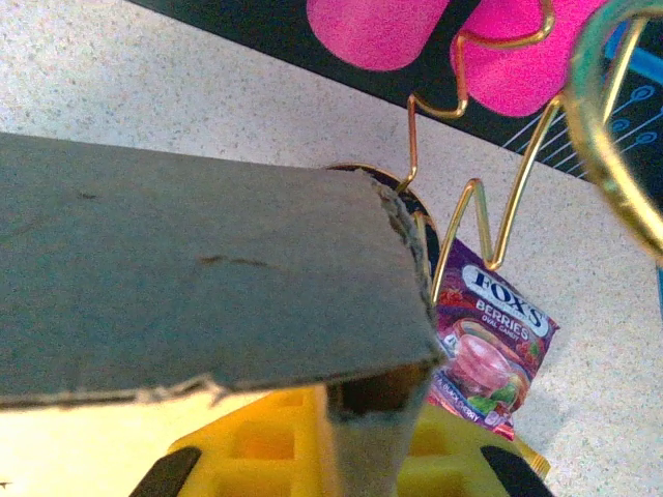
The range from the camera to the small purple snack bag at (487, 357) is 33.4 centimeters.
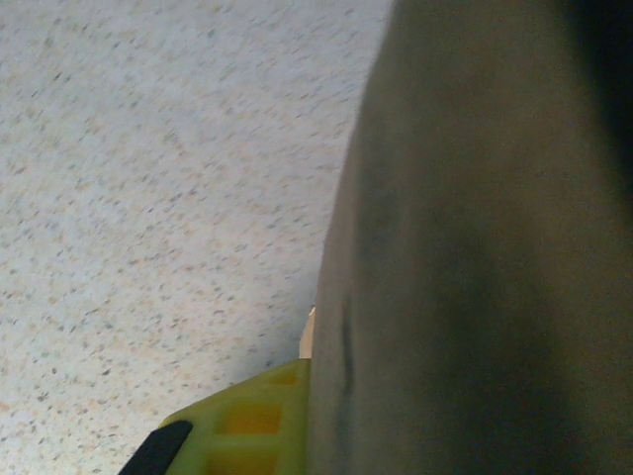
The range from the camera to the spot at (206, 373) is 22.1 centimeters.
